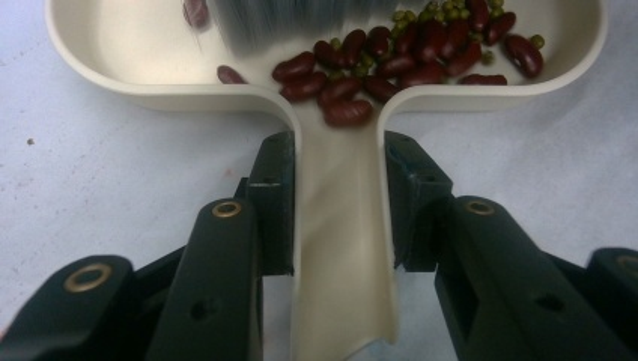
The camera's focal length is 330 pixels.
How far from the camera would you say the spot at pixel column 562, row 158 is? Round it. 11 cm
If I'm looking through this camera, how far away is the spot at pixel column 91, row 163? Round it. 11 cm
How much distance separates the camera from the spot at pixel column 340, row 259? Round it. 10 cm
